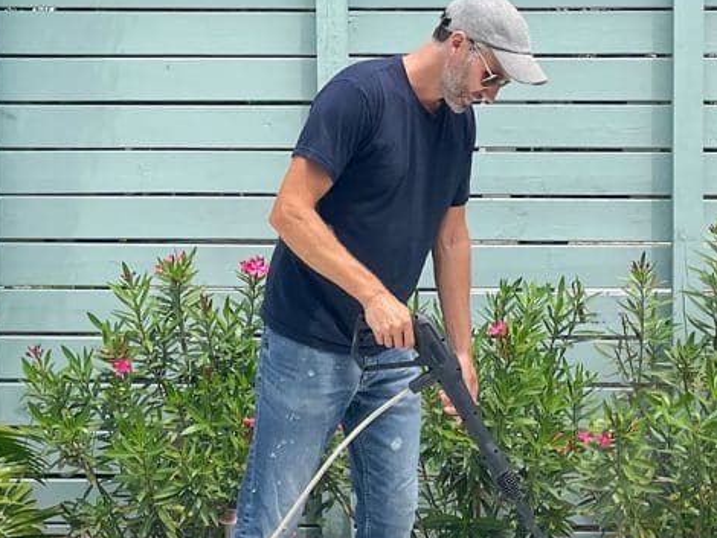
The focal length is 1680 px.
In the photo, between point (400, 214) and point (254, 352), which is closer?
point (400, 214)

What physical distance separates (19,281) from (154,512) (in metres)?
1.06

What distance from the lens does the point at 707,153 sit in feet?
17.5

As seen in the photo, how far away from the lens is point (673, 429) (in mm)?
4684

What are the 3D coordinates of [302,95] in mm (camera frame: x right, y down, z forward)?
(-179, -562, 5448)

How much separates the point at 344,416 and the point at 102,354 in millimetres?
1212

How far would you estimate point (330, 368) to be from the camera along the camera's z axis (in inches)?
155

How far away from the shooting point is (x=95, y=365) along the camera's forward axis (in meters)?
5.46

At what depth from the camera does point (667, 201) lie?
17.5 feet

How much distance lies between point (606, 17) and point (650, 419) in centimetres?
139

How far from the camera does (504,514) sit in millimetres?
4897

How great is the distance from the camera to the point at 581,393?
491cm

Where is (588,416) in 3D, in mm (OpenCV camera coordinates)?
(676, 436, 4917)

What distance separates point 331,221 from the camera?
12.9 ft

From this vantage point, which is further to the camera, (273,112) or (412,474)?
(273,112)

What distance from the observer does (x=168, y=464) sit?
4879mm

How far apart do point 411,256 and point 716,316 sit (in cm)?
143

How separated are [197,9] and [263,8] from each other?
0.70 feet

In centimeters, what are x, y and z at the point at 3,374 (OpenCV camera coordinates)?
(-116, 34, 553)

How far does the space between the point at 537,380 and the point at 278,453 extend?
1.04 metres

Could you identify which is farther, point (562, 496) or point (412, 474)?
point (562, 496)
